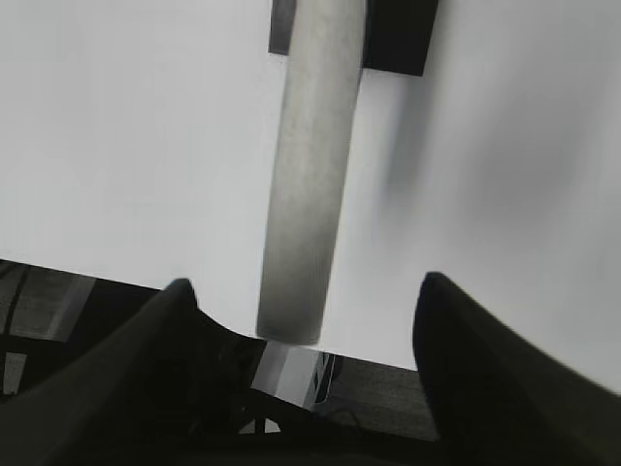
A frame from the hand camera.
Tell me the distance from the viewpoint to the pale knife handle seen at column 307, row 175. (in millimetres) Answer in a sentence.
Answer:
The camera is separated from the pale knife handle seen at column 307, row 175 by 117 mm.
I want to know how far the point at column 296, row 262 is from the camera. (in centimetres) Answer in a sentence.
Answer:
The distance between the lens and the point at column 296, row 262 is 12.4 cm.
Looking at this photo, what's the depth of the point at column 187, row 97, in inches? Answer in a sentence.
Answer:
In camera coordinates, the point at column 187, row 97 has a depth of 10.2 in.
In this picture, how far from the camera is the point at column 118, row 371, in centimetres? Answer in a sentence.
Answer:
The camera is separated from the point at column 118, row 371 by 7.7 cm.
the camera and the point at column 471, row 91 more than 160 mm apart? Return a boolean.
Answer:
true
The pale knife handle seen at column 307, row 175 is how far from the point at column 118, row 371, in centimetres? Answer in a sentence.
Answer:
The distance separating the point at column 118, row 371 and the pale knife handle seen at column 307, row 175 is roughly 6.1 cm.
